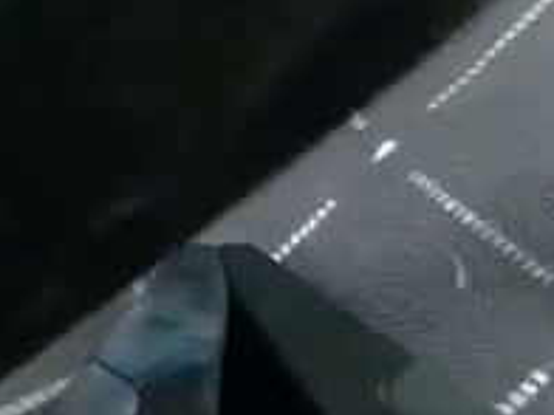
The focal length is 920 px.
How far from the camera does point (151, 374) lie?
0.071m

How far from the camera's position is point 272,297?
3.51 inches

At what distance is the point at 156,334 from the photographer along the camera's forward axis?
0.079m

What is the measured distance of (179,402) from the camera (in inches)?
2.67

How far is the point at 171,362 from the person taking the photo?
7.4 cm

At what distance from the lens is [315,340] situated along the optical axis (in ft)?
0.263
